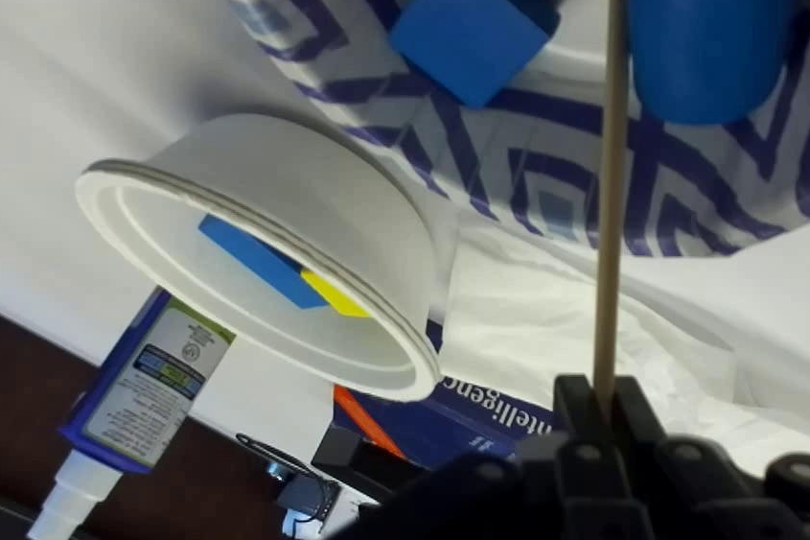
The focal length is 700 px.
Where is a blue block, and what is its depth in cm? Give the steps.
Pixel: (301, 293)
Endpoints: (208, 216), (324, 305)
Size in the image = √((324 − 208)² + (305 − 216)²) = 146 px
Actual size ≈ 6.2 cm
Distance from the camera = focal length × actual size / size in the image = 700 × 6.2 / 146 = 29.7 cm
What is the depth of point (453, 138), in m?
0.200
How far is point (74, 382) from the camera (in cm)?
137.6
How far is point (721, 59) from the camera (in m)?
0.139
